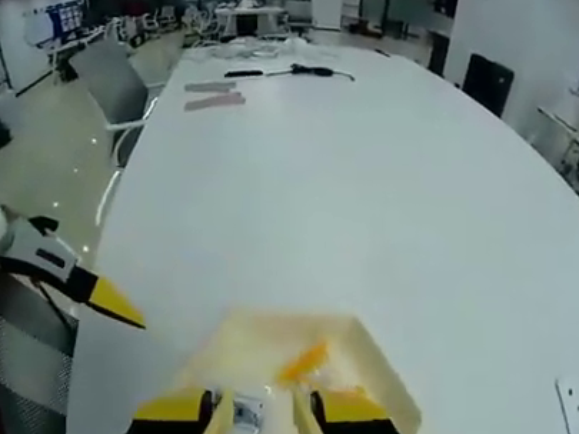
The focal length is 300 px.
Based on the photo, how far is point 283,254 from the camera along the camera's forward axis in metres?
0.36

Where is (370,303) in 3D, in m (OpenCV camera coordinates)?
(0.091, 0.093, 0.314)

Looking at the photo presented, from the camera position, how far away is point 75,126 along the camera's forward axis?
2587mm

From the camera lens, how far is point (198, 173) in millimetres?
469

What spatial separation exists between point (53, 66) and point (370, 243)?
6154 mm

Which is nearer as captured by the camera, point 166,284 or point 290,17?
point 166,284

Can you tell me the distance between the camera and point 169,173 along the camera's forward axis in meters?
0.47

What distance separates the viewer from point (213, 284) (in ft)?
1.04

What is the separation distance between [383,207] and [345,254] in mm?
119

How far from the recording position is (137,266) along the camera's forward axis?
32.7 centimetres

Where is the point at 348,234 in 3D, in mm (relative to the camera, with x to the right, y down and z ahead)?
(76, 22, 388)

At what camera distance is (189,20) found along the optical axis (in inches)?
191.29

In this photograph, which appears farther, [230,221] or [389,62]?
[389,62]

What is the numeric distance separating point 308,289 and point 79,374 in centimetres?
26.6

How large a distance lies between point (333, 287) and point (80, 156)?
263.5 centimetres

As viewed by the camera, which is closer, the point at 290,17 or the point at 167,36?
the point at 290,17

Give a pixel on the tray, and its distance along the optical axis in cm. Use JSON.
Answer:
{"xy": [376, 371], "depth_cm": 23.4}

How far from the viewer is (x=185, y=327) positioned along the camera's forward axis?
276 millimetres
